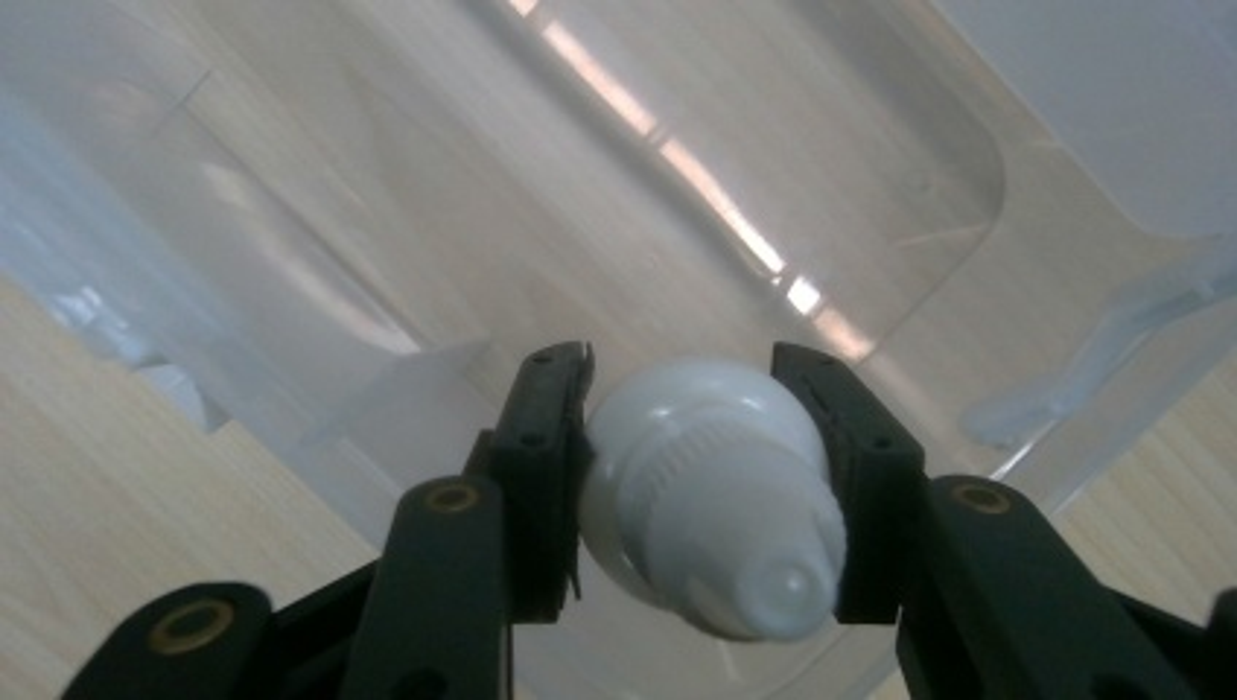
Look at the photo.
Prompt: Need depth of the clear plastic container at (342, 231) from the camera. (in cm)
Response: 20.3 cm

